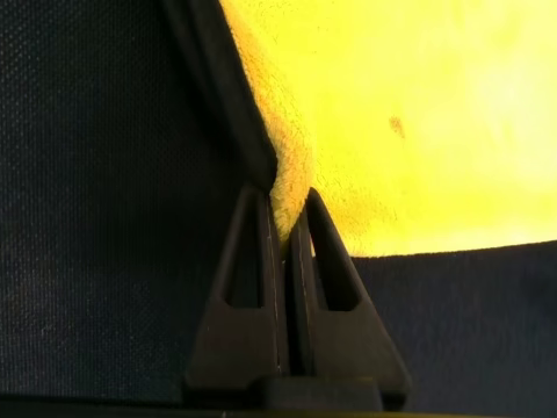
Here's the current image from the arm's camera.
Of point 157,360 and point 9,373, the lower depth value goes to point 9,373.
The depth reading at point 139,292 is 14 centimeters.
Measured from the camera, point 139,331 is 14 centimeters away.
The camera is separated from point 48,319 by 12 centimeters.
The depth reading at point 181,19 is 13 centimeters.
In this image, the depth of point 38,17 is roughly 11 centimeters.
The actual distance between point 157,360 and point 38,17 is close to 13 centimeters.
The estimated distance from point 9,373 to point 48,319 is 2 centimeters.
